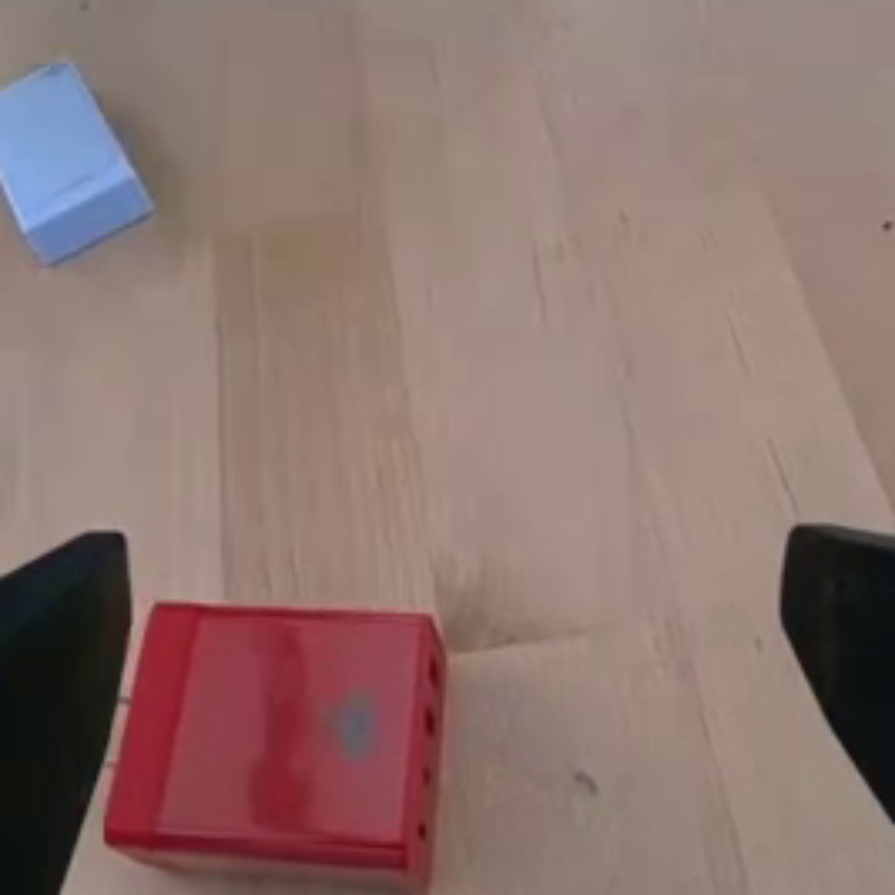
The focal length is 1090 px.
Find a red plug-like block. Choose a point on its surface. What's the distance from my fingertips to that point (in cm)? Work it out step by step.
Where the fingertips would meet: pixel (476, 582), depth ≈ 10.9 cm
Red plug-like block: pixel (279, 749), depth ≈ 19.1 cm
Ahead = object depth - fingertip depth = 19.1 - 10.9 = 8.2 cm
Right of the fingertips ≈ -2.6 cm
Down from the fingertips ≈ 4.3 cm
Distance = √(ahead² + right² + down²) = √(8.2² + (-2.6)² + 4.3²) = 9.6 cm
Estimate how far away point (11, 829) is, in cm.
8.0
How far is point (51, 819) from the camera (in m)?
0.087
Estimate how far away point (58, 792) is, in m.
0.089
